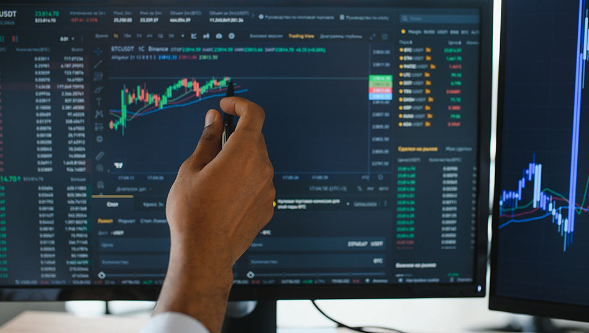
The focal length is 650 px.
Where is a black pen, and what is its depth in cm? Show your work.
Position in the image: (228, 118)
Edge pixels: (222, 148), (230, 81)
Span in the image = sqrt((230 - 222)**2 + (148 - 81)**2) = 67 px
Actual span ~ 5.5 cm
Distance from the camera = focal length * actual span / span in the image = 650 * 5.5 / 67 = 53.4 cm
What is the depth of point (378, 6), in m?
0.544
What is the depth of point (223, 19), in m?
0.542
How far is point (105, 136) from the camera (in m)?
0.548
